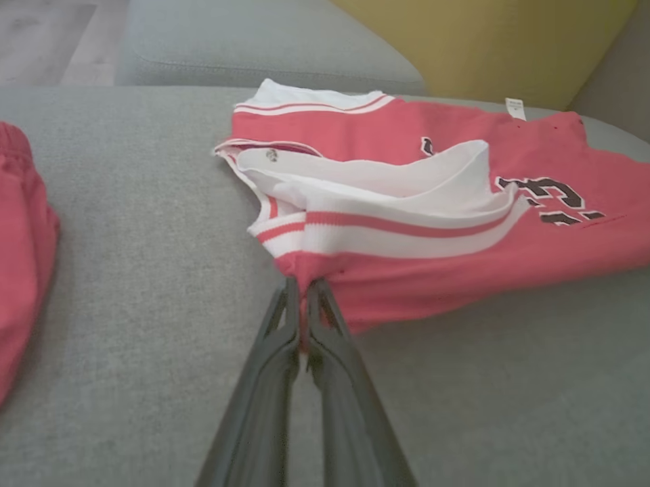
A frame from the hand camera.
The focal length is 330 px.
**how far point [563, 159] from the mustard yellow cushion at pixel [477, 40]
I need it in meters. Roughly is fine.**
0.40 m

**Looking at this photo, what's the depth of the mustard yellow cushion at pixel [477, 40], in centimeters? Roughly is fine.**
59 cm

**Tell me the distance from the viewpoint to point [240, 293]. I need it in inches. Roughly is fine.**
6 in

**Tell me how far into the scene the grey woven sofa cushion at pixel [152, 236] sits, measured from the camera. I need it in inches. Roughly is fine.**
7 in

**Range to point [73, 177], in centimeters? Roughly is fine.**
19 cm

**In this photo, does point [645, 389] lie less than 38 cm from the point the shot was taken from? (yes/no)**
yes

